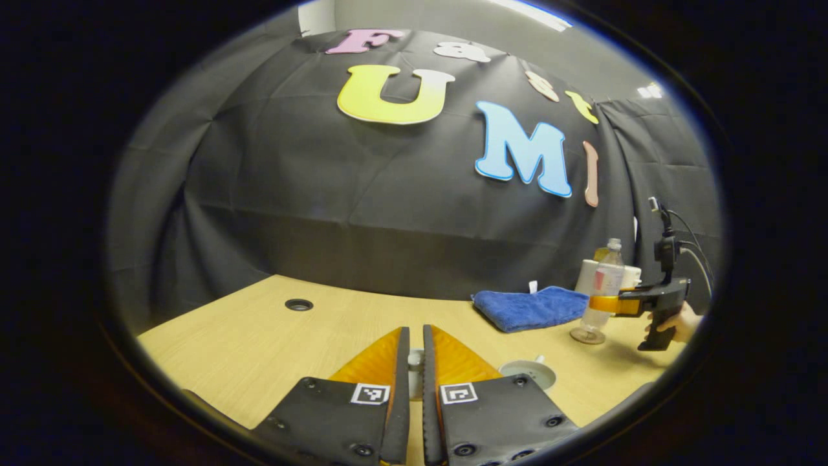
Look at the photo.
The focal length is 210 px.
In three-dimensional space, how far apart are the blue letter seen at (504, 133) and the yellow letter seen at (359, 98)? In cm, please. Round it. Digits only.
46
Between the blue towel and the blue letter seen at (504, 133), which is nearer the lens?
blue towel
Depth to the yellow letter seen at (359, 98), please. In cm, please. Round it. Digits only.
46
